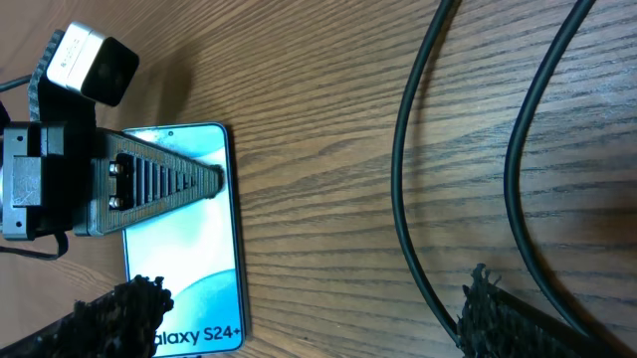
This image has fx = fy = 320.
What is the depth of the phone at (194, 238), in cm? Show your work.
Physical size ≈ 7.7 cm
Edges: (125, 246), (239, 234)
Size in pixels = √((239 - 125)² + (246 - 234)²) = 115 px
Depth = focal length · physical size / size in pixels = 320 · 7.7 / 115 = 21.4 cm
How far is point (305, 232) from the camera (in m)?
0.192
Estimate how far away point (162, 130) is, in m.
0.218
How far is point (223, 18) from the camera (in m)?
0.226
